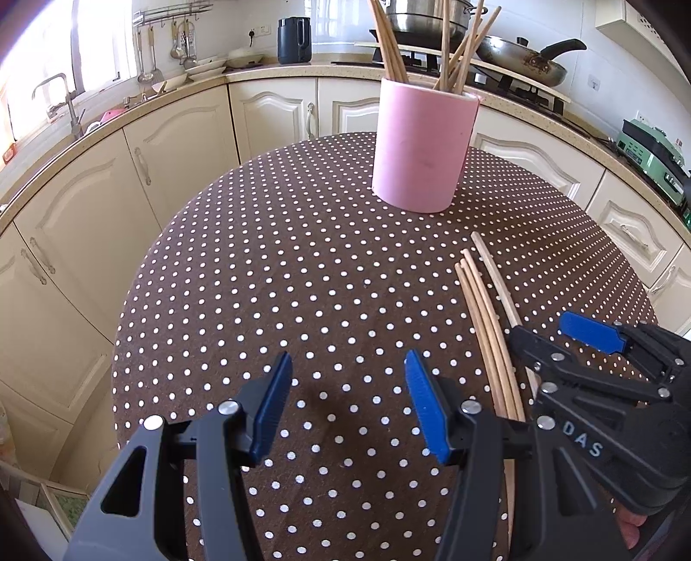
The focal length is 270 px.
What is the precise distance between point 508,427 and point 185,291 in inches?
7.72

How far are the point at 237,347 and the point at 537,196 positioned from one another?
383 mm

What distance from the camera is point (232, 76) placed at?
0.657 metres

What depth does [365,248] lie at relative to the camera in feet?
0.633

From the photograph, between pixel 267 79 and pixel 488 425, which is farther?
pixel 267 79

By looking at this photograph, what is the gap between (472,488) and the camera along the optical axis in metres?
0.043

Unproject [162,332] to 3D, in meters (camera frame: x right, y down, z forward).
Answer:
(-0.121, 0.028, 0.141)

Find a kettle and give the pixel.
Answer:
[293, 39]

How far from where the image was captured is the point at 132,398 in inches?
4.34

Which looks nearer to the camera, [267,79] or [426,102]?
[426,102]

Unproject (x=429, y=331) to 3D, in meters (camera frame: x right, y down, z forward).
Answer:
(0.048, 0.025, 0.151)

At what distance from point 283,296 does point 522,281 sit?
0.593ft

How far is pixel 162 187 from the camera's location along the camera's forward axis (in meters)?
0.693

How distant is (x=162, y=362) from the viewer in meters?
0.128

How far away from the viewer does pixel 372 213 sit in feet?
0.724

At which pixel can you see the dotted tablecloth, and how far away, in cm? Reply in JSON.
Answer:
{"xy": [302, 281], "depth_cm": 17.2}

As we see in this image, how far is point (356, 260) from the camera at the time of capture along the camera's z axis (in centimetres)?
18.5

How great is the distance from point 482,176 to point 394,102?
7.45 inches

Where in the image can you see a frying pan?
[523,60]

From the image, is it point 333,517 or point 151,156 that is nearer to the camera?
point 333,517

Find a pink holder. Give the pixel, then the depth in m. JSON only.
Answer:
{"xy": [426, 146], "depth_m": 0.177}
